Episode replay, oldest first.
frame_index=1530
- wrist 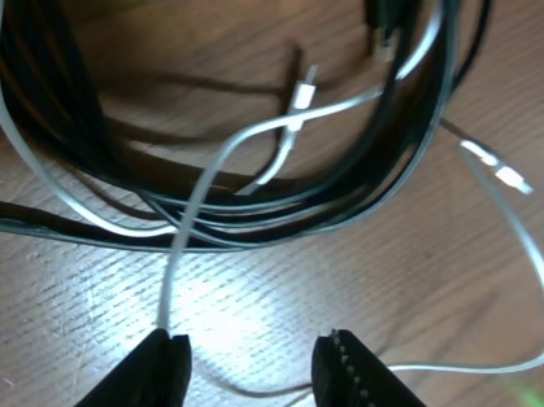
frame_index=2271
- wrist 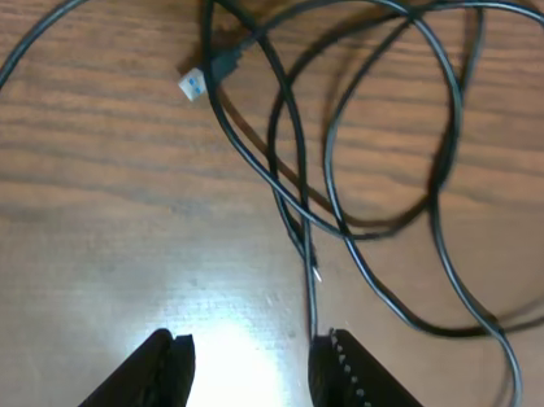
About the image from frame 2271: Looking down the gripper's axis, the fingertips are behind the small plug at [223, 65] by 14.8 cm.
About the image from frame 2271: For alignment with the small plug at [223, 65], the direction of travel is left.
